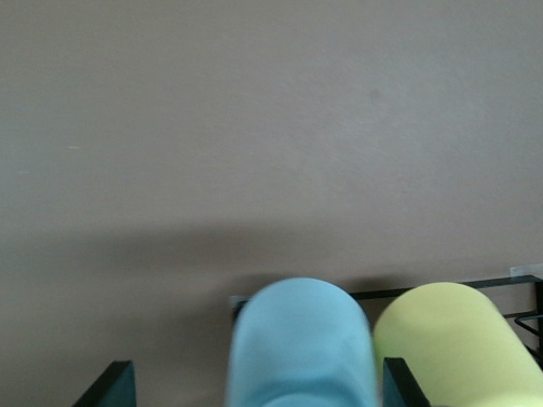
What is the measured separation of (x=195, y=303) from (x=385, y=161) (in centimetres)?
17.6

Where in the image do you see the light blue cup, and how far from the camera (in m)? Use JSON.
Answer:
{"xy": [300, 370], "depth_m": 0.163}

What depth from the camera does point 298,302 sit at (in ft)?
0.68

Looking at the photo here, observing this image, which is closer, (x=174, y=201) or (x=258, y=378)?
(x=258, y=378)

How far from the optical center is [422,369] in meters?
0.18

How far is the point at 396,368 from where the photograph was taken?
0.14 m

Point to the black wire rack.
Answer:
[526,317]

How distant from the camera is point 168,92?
0.30 m

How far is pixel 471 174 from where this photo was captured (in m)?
0.30

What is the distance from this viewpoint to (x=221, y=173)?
1.006ft

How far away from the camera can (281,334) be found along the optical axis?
18.5 cm

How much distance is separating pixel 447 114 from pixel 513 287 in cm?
14.0

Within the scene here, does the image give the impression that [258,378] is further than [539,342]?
No

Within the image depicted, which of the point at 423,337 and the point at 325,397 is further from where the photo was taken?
the point at 423,337

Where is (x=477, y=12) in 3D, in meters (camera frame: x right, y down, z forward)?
(0.149, -0.138, 0.296)

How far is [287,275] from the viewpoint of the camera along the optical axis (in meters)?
0.31

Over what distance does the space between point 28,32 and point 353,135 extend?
0.799 feet

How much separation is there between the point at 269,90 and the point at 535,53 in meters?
0.20

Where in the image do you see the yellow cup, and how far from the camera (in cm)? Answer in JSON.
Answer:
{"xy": [473, 360], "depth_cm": 17.1}

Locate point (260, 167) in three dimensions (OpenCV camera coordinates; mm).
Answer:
(-8, -26, 306)
